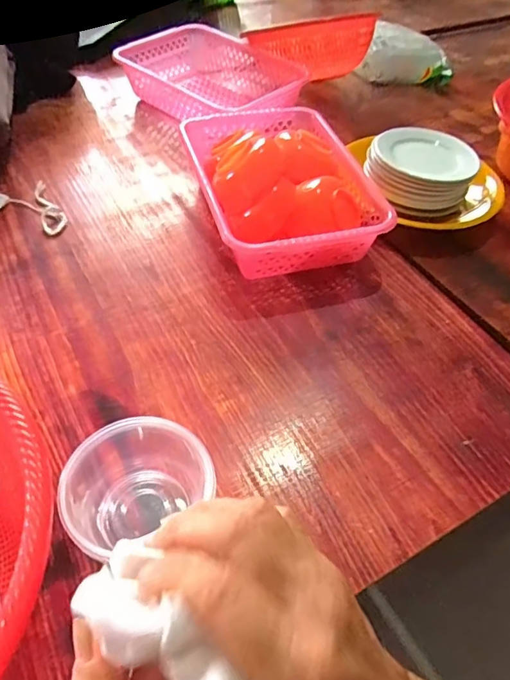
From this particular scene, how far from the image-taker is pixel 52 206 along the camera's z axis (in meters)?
0.714

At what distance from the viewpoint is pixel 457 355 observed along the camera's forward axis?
58.0 cm

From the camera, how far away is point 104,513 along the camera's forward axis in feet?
1.423

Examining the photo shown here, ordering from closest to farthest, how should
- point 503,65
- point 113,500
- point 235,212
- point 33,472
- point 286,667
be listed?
point 286,667 → point 33,472 → point 113,500 → point 235,212 → point 503,65

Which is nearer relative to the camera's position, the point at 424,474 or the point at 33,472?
the point at 33,472

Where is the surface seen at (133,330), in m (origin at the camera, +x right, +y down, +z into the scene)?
(-0.138, -0.011, 0.578)

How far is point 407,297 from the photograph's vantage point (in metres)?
0.629

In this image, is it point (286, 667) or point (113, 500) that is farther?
point (113, 500)

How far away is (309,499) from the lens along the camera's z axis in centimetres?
46.2

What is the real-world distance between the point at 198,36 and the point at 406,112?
16.53 inches

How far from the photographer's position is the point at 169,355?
55.9 centimetres

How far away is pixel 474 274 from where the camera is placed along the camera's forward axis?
2.200ft

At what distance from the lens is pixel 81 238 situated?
0.679m

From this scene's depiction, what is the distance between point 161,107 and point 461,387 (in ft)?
2.402

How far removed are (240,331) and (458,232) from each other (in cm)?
34.5

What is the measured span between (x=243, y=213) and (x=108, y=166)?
0.910 feet

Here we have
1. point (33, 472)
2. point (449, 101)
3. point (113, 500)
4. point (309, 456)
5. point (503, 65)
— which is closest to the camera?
point (33, 472)

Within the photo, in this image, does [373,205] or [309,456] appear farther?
[373,205]

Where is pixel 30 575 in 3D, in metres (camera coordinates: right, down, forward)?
(-0.131, 0.138, 0.298)

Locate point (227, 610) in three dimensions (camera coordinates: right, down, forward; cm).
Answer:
(-1.0, 9.4, 17.7)

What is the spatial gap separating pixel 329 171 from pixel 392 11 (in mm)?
898

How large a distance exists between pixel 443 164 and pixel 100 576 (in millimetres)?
673

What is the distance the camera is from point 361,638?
0.197 meters
